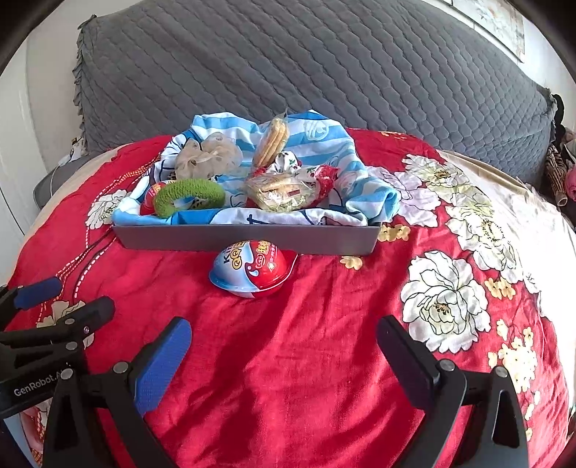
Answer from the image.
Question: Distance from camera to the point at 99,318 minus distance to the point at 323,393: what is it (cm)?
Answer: approximately -3.8 cm

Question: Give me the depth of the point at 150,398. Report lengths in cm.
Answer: approximately 5.5 cm

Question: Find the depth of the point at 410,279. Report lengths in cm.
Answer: approximately 17.5 cm

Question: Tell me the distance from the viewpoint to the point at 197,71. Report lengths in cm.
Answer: approximately 44.9 cm

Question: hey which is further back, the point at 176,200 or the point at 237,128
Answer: the point at 237,128

